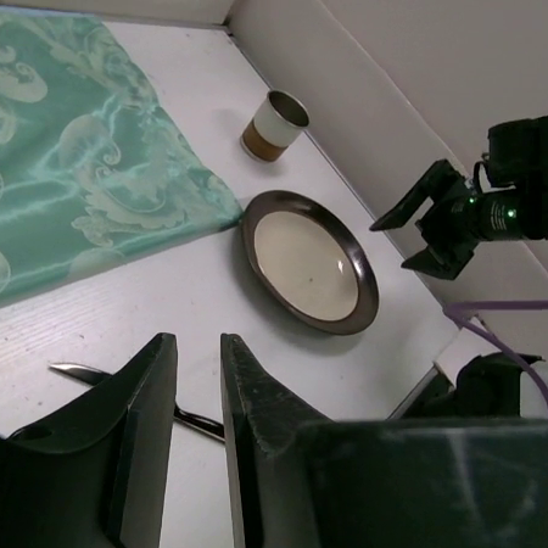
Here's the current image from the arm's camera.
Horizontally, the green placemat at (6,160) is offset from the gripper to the left.
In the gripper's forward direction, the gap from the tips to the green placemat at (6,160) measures 32.9 centimetres.
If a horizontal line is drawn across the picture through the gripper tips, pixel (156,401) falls below it.
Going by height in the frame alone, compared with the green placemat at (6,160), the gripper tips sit lower.
